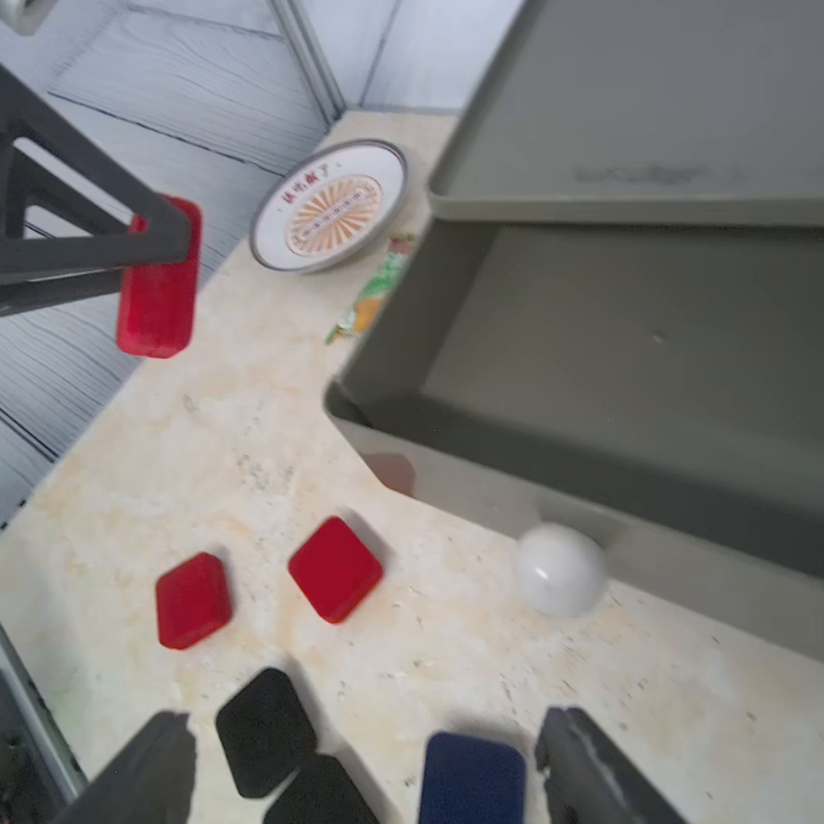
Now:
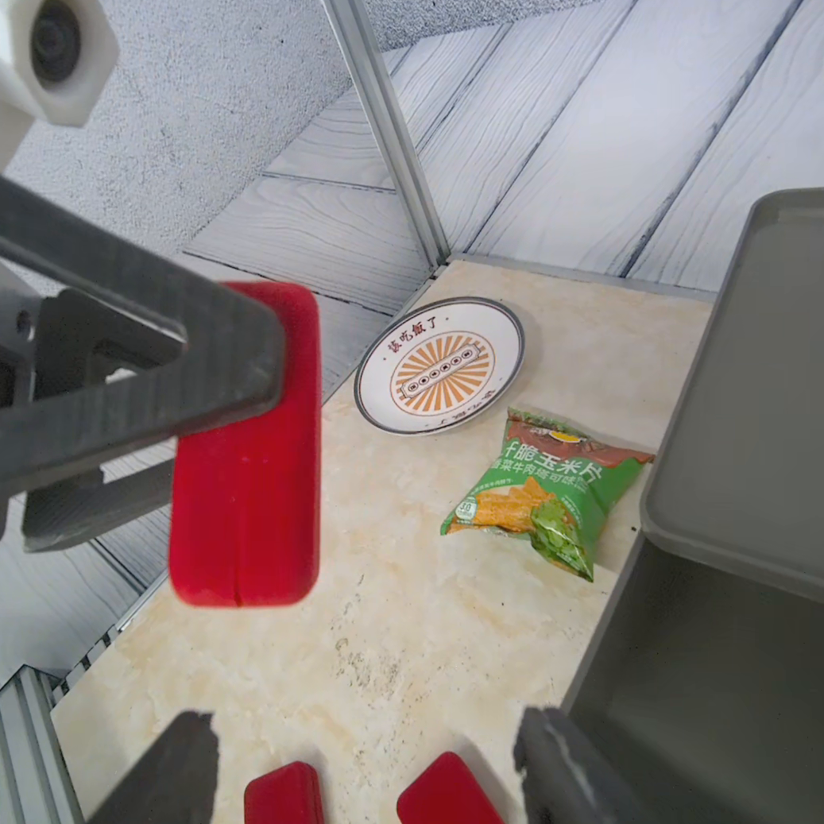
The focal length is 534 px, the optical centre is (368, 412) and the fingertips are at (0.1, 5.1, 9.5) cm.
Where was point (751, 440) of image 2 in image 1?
[528, 124]
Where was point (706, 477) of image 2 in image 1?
[491, 160]
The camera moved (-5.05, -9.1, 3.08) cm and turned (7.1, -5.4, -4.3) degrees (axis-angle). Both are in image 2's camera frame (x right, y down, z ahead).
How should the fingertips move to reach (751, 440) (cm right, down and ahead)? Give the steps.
Match in image 1: (528, 124)
Lens distortion: small, but non-square pixels can throw off triangulation
Depth by eye ~ 20.4 cm
Right of the camera = (x - centre x) * depth / focal length = (751 - 368) * 20.4 / 534 = 14.6 cm
Down from the camera = (y - centre y) * depth / focal length = (440 - 412) * 20.4 / 534 = 1.1 cm
Offset = (right, down, depth) - fingertips = (14.6, 1.1, 20.4) - (0.1, 5.1, 9.5) = (14.5, -4.0, 10.9) cm
Would closing now pinch that exact spot? no
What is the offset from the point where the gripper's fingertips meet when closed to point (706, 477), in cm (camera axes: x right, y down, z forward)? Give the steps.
Match in image 1: (491, 160)
Lens distortion: small, but non-square pixels can throw off triangulation
Depth by eye ~ 20.2 cm
Right of the camera ~ 12.8 cm
Down from the camera ~ 2.3 cm
Offset = (right, down, depth) - fingertips = (12.8, 2.3, 20.2) - (0.1, 5.1, 9.5) = (12.7, -2.8, 10.7) cm
Would closing now pinch that exact spot? no
